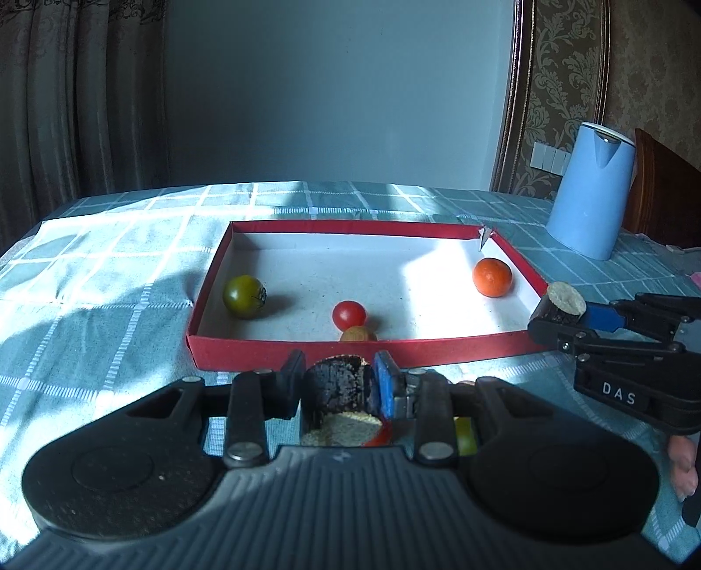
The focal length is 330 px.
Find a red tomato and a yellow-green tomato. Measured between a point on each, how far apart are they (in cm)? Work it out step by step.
Red tomato: at (349, 313), depth ~ 24.6 cm
Yellow-green tomato: at (244, 293), depth ~ 24.7 cm
Gap across the image ~ 8.2 cm
Depth gap = 24.7 - 24.6 = 0.1 cm
Total distance = sqrt(gap across the image**2 + depth gap**2) = sqrt(8.2**2 + 0.1**2) = 8.2 cm
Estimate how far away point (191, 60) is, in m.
0.906
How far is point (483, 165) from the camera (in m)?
1.032
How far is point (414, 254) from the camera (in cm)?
37.3
